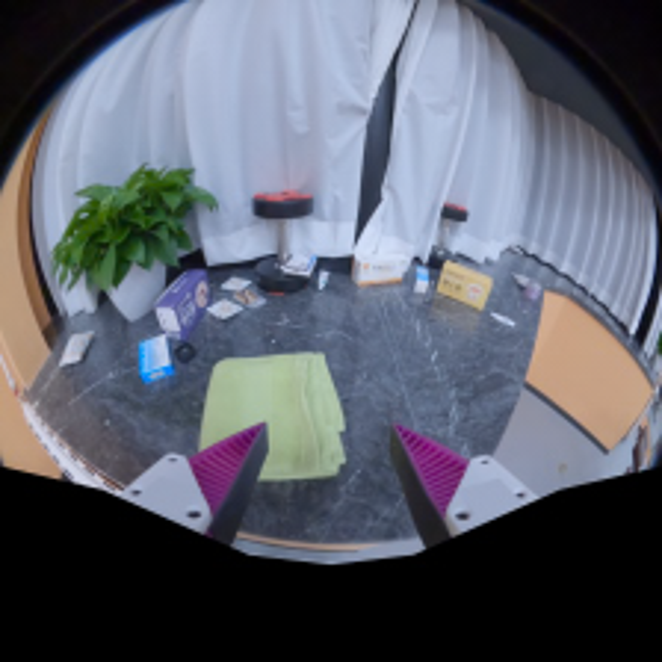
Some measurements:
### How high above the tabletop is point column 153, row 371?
21 millimeters

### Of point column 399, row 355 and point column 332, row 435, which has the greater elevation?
point column 332, row 435

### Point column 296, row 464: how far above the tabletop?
25 millimeters

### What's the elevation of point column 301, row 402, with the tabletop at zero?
32 millimeters

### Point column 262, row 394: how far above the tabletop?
36 millimeters

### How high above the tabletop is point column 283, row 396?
35 millimeters

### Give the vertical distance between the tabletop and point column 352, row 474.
0 millimeters

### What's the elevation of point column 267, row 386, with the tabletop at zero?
38 millimeters

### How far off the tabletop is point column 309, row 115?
488 millimeters

